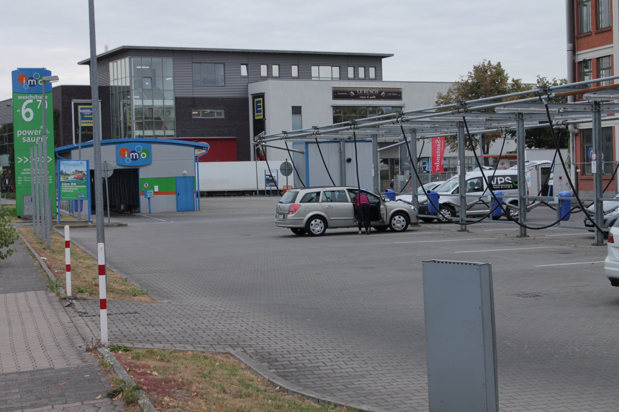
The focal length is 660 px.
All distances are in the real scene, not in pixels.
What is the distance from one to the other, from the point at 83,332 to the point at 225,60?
197ft

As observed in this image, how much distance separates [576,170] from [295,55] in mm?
44982

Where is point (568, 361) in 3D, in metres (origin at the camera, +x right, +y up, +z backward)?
(2.58, -1.55, -6.52)

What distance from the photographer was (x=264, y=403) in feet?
17.1

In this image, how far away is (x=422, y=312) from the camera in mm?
9062

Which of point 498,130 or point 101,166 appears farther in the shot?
point 101,166

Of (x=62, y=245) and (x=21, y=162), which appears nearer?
(x=62, y=245)

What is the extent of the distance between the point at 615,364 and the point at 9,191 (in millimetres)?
73999

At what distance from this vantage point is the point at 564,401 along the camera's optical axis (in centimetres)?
533

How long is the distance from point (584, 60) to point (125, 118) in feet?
138

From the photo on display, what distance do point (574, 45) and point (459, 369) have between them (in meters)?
37.2

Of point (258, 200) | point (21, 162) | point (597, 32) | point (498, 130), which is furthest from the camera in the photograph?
point (258, 200)

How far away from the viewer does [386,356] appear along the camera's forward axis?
22.5ft

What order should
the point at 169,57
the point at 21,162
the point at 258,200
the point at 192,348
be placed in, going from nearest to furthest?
the point at 192,348 < the point at 21,162 < the point at 258,200 < the point at 169,57

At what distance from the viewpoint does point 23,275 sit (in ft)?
41.4

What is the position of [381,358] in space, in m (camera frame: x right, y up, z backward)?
(0.74, -1.58, -6.77)

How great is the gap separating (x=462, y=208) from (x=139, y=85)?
46979mm

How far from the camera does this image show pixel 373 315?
353 inches

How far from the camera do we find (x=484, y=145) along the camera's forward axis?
5716 cm

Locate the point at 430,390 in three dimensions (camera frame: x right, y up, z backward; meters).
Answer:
(0.88, -1.35, -4.80)

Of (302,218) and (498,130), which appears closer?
(302,218)

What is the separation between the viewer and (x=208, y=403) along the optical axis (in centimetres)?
518

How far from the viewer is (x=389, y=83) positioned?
67562mm
